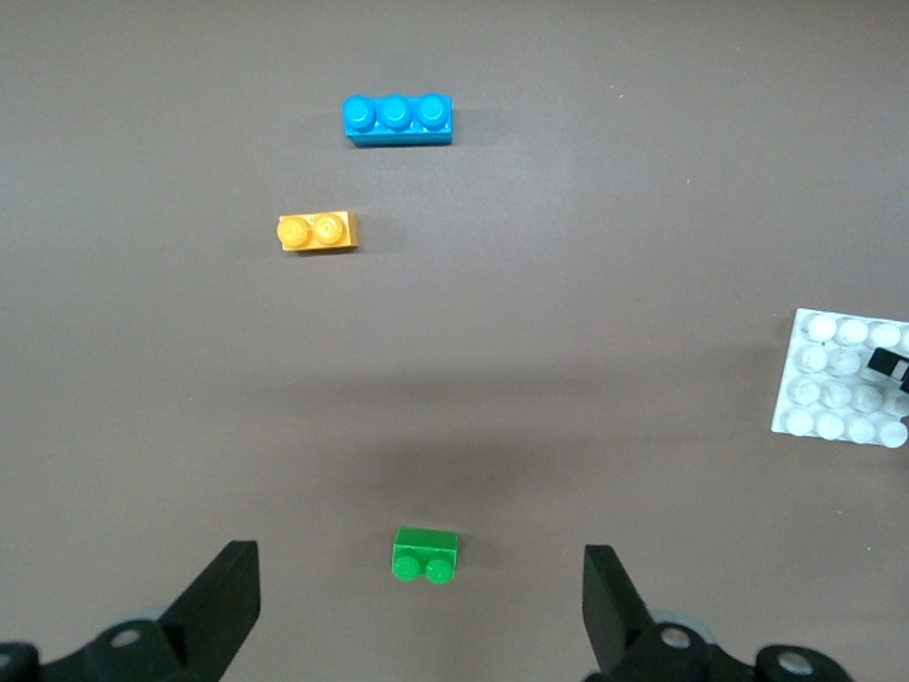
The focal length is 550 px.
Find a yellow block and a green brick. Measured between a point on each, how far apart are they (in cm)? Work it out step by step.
Yellow block: pixel (307, 230), depth ≈ 50.1 cm
Green brick: pixel (423, 553), depth ≈ 54.1 cm
Gap across the image ≈ 32.6 cm
Depth gap = 54.1 - 50.1 = 4.0 cm
Distance = √(gap across the image² + depth gap²) = √(32.6² + 4.0²) = 32.8 cm
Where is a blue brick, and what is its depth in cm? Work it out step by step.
Location: (395, 120)
Edges: (344, 121), (452, 118)
Size in pixels = √((452 - 344)² + (121 - 118)²) = 108 px
Real size ≈ 9.4 cm
Distance from the camera = focal length · real size / size in pixels = 550 · 9.4 / 108 = 47.9 cm
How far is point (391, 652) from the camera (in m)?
0.608
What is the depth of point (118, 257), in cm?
53.8
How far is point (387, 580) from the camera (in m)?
0.593
